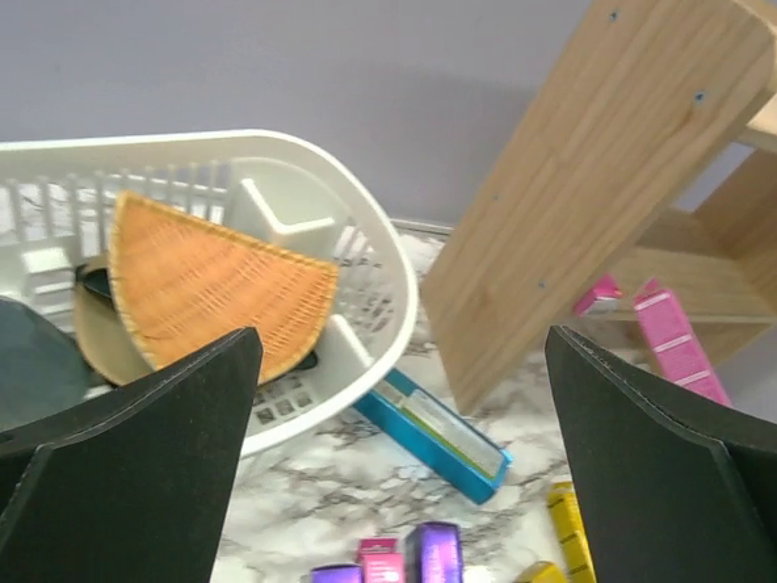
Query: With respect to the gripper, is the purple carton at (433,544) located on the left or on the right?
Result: right
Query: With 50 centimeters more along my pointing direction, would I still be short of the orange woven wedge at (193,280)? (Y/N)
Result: N
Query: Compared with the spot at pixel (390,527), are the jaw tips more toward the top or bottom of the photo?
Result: top
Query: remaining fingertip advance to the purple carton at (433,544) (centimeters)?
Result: 2.7 centimeters
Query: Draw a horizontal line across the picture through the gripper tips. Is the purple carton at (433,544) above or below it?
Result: below
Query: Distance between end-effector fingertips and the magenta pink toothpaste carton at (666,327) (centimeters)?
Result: 33.8 centimeters
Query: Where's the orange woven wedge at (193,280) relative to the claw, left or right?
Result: left
